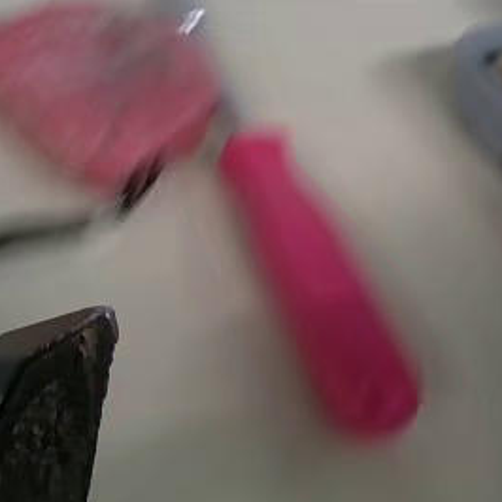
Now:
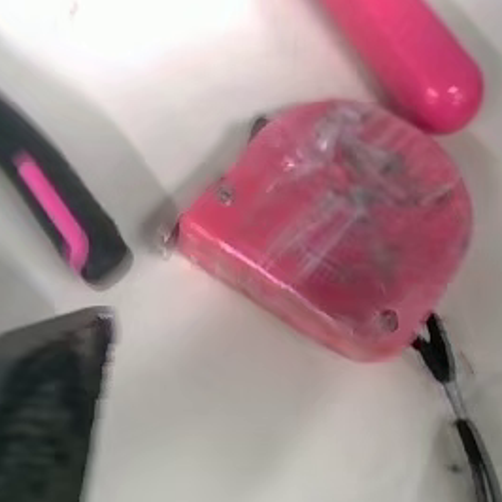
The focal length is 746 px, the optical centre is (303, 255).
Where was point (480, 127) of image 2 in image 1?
[411, 435]
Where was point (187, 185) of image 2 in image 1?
hidden
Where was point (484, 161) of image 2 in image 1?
[412, 479]
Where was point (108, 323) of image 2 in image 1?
on the gripper
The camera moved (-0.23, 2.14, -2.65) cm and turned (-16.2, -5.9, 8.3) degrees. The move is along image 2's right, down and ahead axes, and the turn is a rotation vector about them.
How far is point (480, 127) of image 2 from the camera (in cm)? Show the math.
Match in image 1: (411, 435)
Lens distortion: small
Without the rotation = (411, 435) rotated by (16.2, 5.9, -8.3) degrees = (497, 200)
Disparity in y = 200 − 127 = 73 px
Pixels from centre = 200 − 255 = -55 px
Depth = (focal length × move down − pixels from centre × move ahead) ÷ disparity = (746 × 2.14 − (-55) × (-2.65)) ÷ 73 = (1596.44 − 145.75) ÷ 73 = 1450.69 ÷ 73 = 19.9 cm
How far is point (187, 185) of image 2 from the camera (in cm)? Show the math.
Match in image 1: hidden, so can't triangulate
Depth by eye ≈ 17.6 cm
